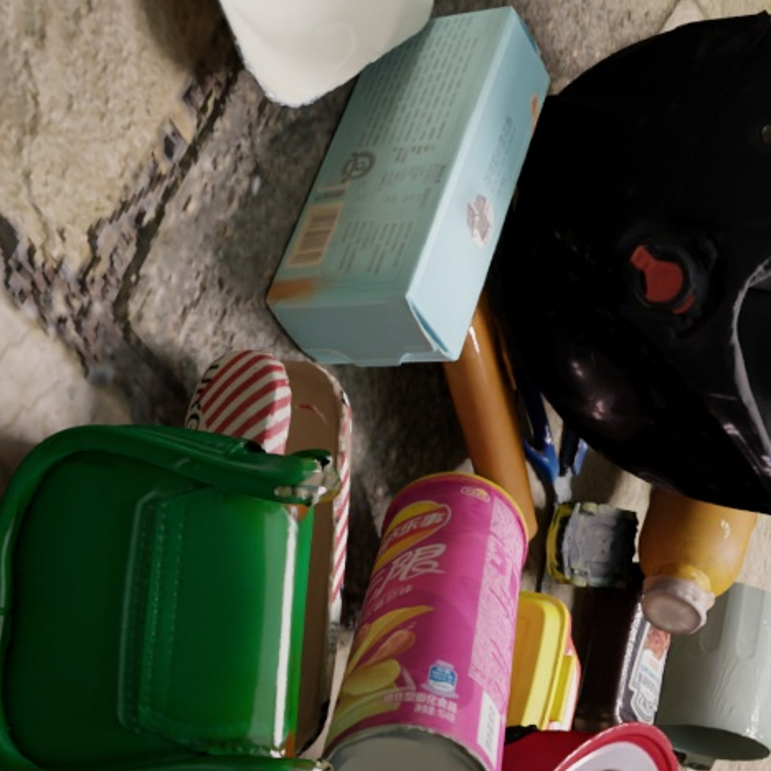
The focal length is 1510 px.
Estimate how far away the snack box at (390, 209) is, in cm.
69.2
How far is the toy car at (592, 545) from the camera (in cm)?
87.6
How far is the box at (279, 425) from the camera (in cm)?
58.5
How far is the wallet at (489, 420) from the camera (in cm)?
75.8
